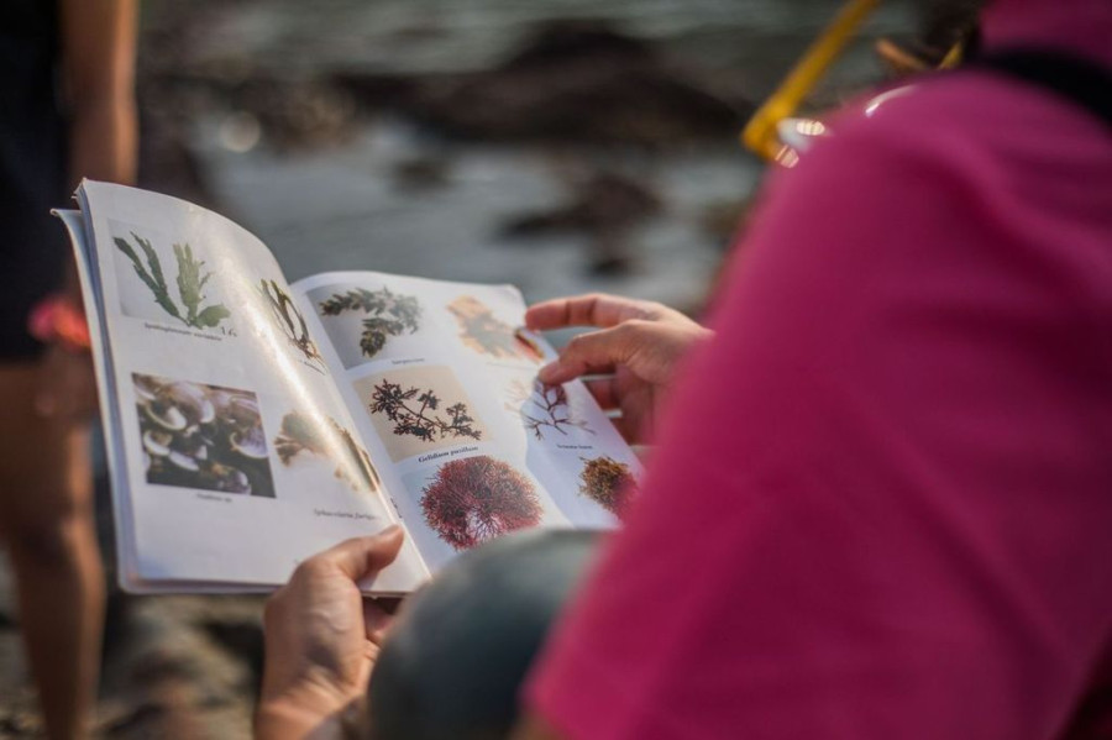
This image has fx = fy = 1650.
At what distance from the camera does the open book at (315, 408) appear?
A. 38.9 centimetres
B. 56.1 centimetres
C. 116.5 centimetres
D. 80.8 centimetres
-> D. 80.8 centimetres
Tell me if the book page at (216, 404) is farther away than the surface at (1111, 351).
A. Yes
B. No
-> A. Yes
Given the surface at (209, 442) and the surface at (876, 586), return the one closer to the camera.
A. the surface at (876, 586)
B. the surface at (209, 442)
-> A. the surface at (876, 586)
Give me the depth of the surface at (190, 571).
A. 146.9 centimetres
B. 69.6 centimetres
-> B. 69.6 centimetres
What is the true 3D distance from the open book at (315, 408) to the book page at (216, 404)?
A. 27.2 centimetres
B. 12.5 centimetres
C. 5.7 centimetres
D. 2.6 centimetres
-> C. 5.7 centimetres
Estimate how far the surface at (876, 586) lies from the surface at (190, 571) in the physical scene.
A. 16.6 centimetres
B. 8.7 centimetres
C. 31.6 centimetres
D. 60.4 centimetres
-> C. 31.6 centimetres
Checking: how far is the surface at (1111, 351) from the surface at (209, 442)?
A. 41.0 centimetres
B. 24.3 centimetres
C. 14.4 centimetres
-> A. 41.0 centimetres
